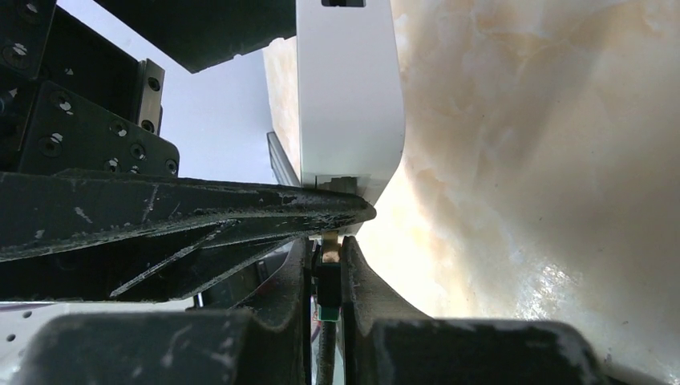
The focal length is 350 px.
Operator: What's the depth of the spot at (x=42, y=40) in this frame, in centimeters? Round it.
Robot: Around 10 cm.
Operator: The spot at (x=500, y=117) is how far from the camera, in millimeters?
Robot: About 107 mm from the camera.
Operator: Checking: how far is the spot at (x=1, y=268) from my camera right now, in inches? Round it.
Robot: I'd estimate 3 in.
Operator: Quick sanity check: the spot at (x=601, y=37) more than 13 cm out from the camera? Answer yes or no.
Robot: no
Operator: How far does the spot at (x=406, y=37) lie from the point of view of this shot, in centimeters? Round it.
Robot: I'd say 15 cm.
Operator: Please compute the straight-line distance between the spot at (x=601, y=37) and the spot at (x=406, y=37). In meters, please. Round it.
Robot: Around 0.08 m, point to point.
